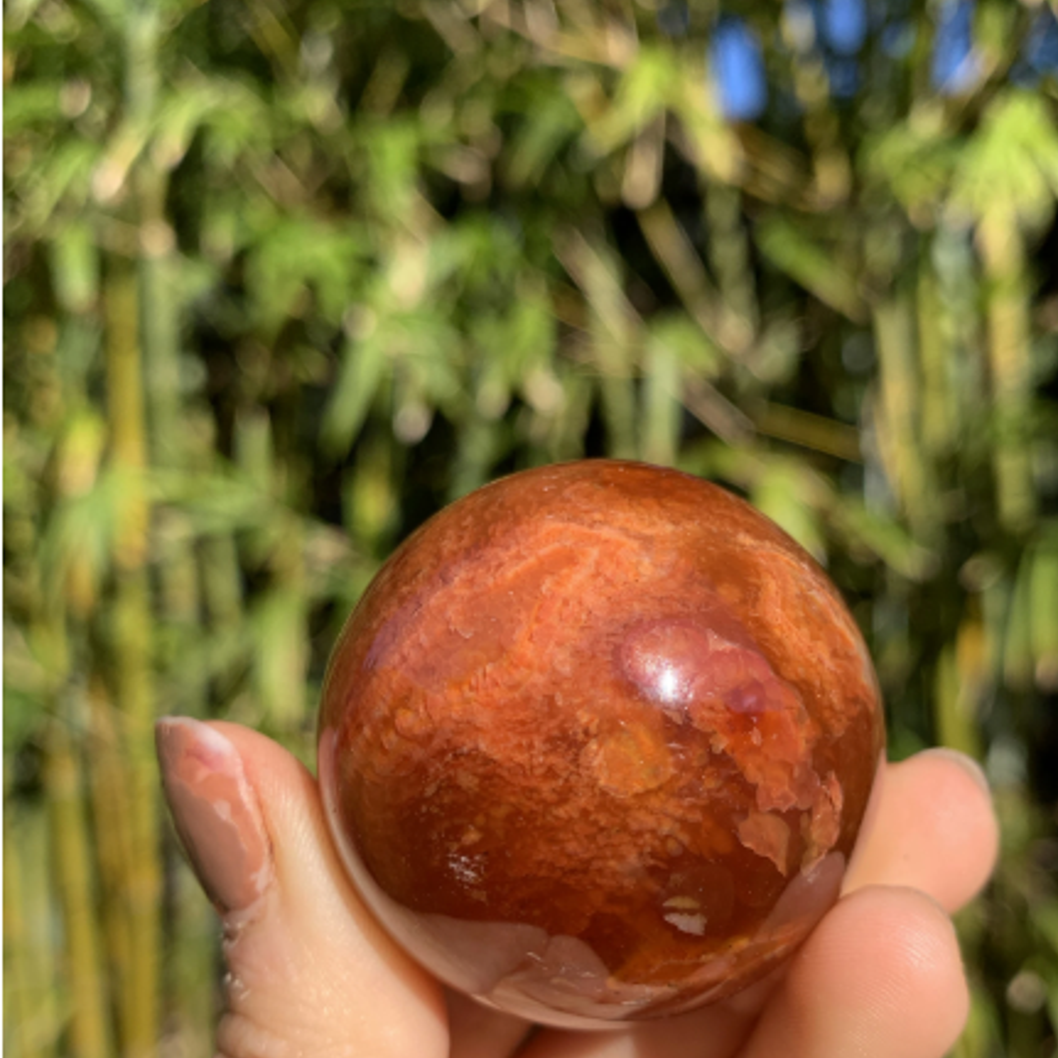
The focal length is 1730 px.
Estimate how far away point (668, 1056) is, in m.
0.201
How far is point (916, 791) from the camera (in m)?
0.198
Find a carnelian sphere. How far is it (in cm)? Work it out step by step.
Pixel: (600, 742)
Opposite edges: (467, 988), (732, 497)
Apparent size = √((732 − 467)² + (988 − 497)²) = 558 px
True size ≈ 5.1 cm
Depth = focal length × true size / apparent size = 1730 × 5.1 / 558 = 15.8 cm
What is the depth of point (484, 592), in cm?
15.8
